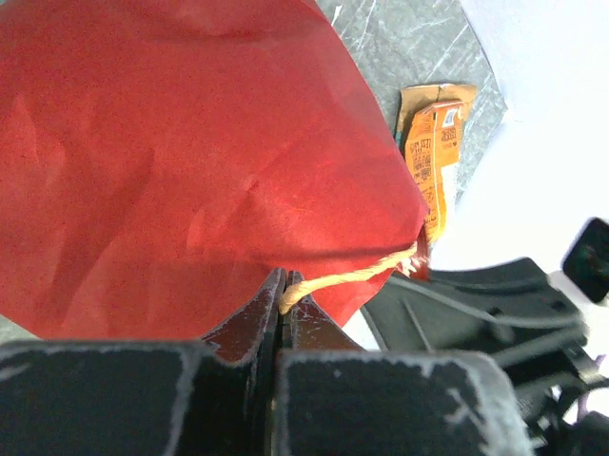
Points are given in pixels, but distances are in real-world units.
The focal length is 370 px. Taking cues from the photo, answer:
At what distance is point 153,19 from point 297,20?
0.072 metres

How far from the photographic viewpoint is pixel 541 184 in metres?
0.851

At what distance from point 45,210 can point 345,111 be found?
147 mm

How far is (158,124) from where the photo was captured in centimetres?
16.2

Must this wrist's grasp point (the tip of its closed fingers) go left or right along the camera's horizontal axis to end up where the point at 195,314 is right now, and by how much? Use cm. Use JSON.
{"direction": "left", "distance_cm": 5.0}

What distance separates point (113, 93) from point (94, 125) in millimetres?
17

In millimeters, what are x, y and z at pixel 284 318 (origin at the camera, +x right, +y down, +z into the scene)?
(-5, 23, 96)

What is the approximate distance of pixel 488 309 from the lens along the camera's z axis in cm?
19.3

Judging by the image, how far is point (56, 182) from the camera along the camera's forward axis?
0.165 m

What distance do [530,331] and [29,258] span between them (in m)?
0.247

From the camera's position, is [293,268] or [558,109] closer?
[293,268]

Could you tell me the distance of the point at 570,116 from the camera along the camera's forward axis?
0.785 metres

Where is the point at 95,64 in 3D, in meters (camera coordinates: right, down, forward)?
(-0.094, -0.075, 0.166)

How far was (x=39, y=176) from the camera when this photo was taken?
166 mm

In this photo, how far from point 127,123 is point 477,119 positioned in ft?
2.673

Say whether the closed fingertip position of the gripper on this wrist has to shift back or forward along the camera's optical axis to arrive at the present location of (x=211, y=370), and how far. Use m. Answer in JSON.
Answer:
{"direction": "back", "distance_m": 0.108}

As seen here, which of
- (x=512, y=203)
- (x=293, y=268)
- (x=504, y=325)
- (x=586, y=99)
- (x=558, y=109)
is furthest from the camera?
(x=512, y=203)

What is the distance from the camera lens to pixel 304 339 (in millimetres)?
80

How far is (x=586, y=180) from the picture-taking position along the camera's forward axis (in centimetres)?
79.8

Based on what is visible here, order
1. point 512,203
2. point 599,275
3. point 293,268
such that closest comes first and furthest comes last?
point 293,268
point 599,275
point 512,203

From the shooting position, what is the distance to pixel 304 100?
177 mm

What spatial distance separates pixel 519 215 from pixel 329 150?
852 millimetres

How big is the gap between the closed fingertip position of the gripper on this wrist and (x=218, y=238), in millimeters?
44

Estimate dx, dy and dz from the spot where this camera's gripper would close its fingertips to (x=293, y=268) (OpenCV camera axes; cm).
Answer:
(-0.5, -0.3, 1.1)

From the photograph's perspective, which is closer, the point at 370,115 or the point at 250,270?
the point at 250,270

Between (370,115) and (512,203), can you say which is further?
(512,203)

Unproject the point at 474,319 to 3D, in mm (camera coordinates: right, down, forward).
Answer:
(91, 48, 198)
